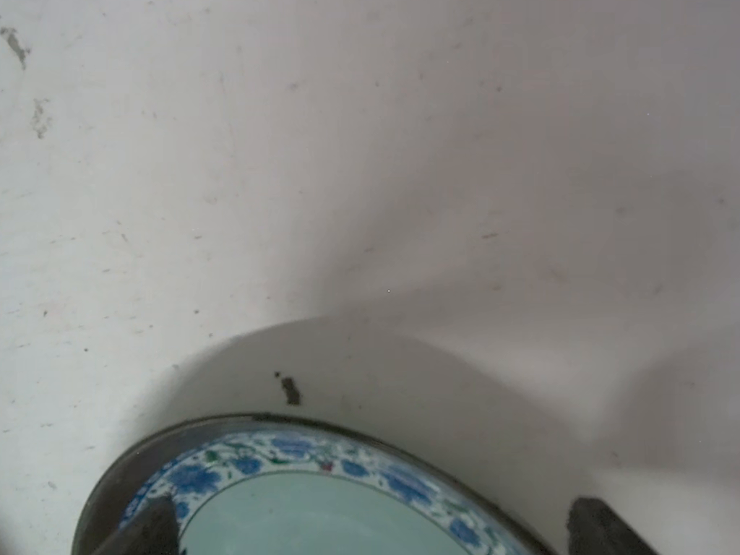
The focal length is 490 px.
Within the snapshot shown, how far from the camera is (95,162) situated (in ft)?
0.401

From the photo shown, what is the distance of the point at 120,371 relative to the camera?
139 mm

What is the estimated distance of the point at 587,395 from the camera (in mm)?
106

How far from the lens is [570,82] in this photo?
0.089m

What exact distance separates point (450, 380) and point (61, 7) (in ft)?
0.407

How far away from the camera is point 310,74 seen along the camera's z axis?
0.102m

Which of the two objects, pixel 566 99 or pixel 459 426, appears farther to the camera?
pixel 459 426

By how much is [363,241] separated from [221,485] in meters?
0.071

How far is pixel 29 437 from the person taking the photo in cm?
15.8

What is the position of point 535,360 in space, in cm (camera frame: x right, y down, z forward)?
(3.6, 1.6, 10.6)

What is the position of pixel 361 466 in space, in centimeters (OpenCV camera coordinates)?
(-0.2, 4.1, 11.6)

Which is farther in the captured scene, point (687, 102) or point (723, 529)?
point (723, 529)

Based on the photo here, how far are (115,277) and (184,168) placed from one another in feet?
0.123

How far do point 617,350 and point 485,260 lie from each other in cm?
3.2

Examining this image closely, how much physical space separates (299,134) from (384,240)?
0.029 metres

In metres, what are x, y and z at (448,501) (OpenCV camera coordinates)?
(0.018, 0.047, 0.113)

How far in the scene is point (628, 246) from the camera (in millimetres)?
95

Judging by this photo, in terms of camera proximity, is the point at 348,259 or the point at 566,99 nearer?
the point at 566,99

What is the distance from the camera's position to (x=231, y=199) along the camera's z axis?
0.376 feet

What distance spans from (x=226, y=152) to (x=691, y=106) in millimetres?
94

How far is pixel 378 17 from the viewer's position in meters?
0.095
